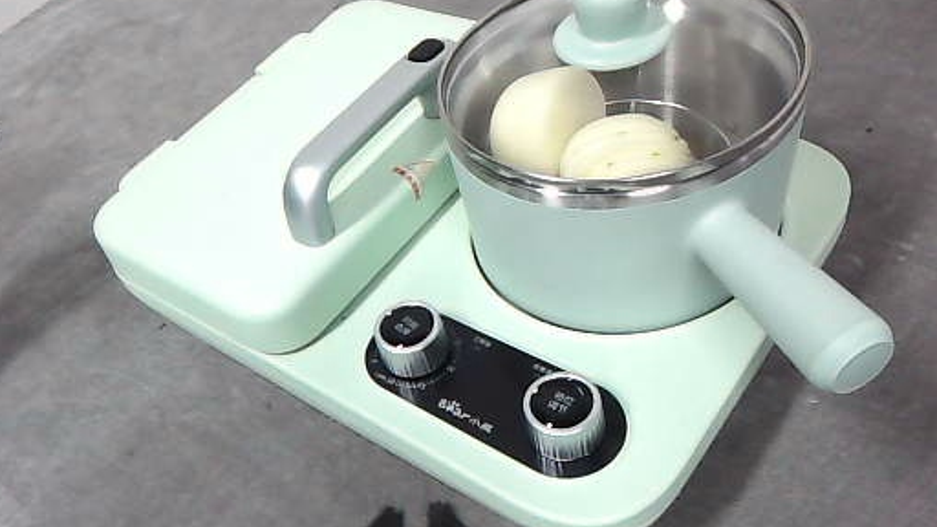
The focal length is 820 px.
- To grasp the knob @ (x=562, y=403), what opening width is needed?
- 31 mm
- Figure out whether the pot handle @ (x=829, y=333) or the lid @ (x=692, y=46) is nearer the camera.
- the pot handle
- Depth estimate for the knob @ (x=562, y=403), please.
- 347 mm
